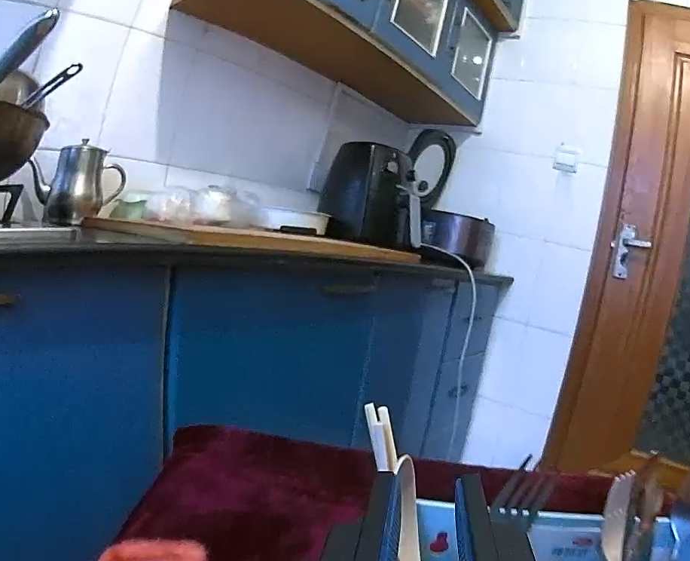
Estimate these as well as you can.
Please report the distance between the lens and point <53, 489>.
43.5 centimeters or so.

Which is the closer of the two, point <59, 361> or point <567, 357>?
point <59, 361>

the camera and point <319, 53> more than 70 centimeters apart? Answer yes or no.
yes

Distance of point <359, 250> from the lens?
Estimated at 84.5 centimeters.

